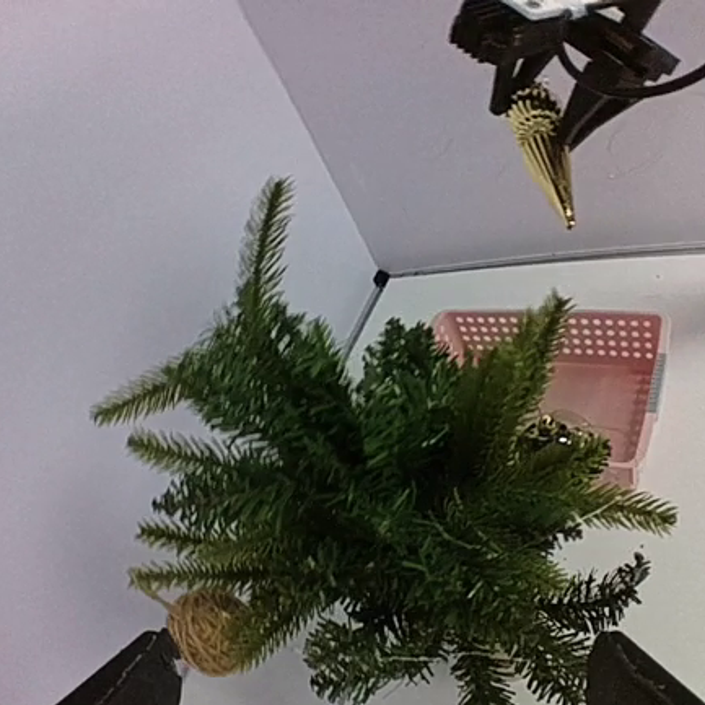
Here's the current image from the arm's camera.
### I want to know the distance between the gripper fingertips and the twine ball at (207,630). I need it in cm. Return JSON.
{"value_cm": 21.7}

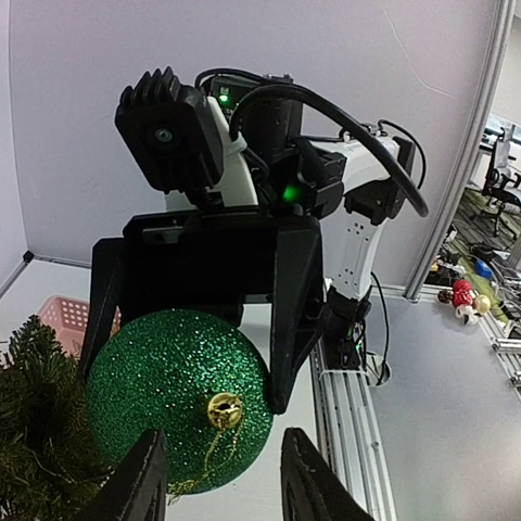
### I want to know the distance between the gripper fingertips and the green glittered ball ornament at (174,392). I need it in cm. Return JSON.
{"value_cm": 2.5}

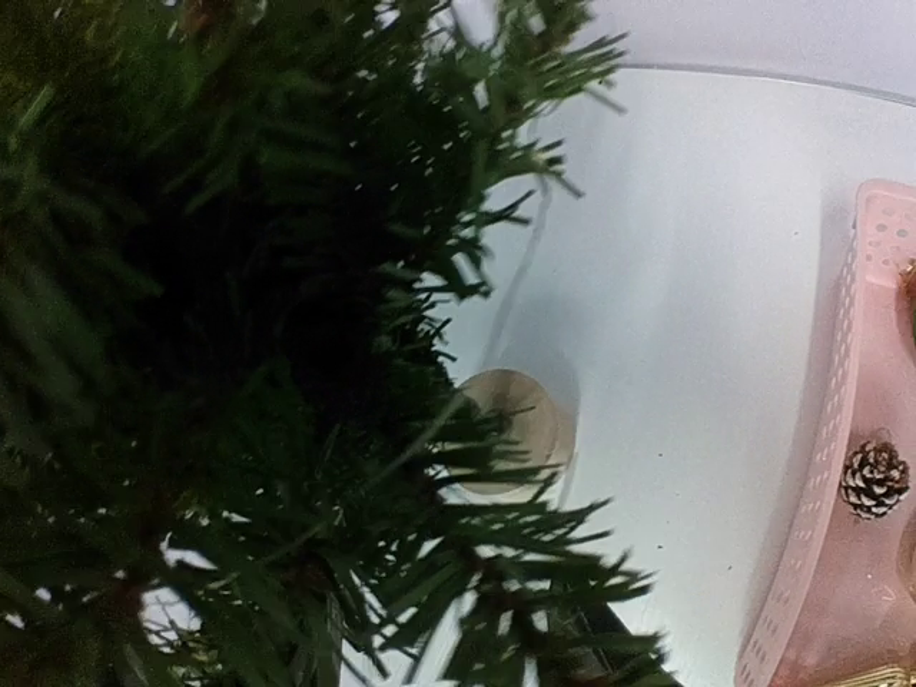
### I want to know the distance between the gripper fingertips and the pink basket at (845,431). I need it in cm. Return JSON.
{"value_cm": 18.8}

